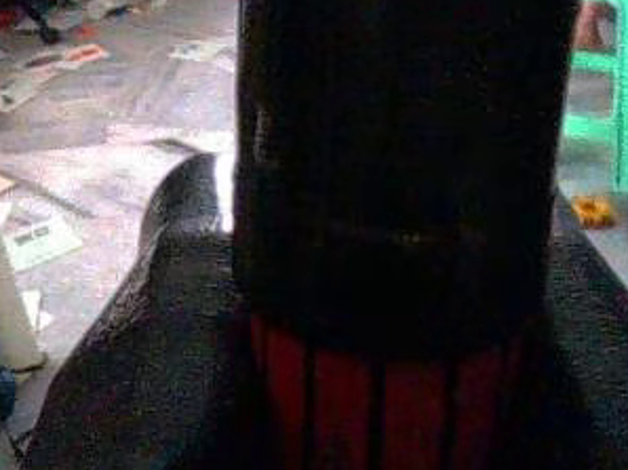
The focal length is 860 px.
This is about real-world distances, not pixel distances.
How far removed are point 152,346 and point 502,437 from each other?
0.086 feet

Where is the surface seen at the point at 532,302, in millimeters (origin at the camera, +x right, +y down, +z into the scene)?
(15, 5, 62)

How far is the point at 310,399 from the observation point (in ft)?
0.21

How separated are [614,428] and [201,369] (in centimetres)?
2.8

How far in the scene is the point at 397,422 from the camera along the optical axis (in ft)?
0.20

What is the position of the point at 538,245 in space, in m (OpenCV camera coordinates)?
(0.016, 0.001, 0.062)

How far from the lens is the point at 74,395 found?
63 millimetres

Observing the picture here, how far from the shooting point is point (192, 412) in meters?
0.06

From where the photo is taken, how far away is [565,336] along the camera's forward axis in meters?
0.07

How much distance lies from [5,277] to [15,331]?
88mm

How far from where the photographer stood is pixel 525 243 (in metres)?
0.06

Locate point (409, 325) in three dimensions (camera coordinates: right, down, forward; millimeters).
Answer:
(6, 6, 59)

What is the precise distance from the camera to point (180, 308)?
6.6cm

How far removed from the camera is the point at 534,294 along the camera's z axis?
6.2 centimetres

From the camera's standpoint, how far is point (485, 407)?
2.48 inches

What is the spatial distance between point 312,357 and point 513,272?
1.5 centimetres
